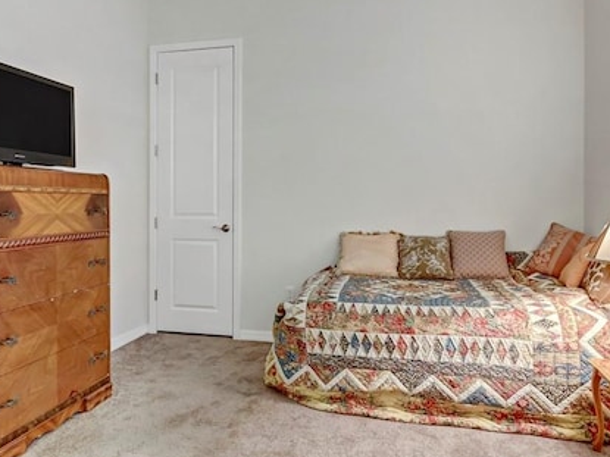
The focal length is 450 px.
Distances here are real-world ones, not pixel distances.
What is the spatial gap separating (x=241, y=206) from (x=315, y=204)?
24.2 inches

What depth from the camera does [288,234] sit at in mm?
3655

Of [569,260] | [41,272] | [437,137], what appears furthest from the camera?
[437,137]

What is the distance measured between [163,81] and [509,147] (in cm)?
286

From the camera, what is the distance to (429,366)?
2.35m

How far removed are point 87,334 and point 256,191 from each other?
1.71 metres

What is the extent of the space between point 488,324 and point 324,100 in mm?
2096

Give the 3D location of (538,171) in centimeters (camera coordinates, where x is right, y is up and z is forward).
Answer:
(172, 43, 326)

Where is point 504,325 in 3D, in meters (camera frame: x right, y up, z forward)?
(1.02, -0.49, 2.30)

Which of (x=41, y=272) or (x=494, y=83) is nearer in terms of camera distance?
(x=41, y=272)

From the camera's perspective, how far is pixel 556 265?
116 inches

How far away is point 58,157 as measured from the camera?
2430mm

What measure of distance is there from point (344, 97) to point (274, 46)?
73 cm

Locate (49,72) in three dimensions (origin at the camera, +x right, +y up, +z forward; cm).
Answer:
(-159, 97, 274)

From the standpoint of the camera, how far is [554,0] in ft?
10.3

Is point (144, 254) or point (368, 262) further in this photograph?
point (144, 254)

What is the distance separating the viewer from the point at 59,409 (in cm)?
224

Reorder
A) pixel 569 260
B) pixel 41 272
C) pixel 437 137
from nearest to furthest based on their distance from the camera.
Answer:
pixel 41 272 < pixel 569 260 < pixel 437 137

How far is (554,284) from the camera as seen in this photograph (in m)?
2.78

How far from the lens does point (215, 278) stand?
12.4 feet

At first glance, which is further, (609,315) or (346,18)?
(346,18)

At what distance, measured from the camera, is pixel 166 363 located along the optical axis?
10.3 ft

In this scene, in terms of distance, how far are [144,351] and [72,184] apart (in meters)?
1.59
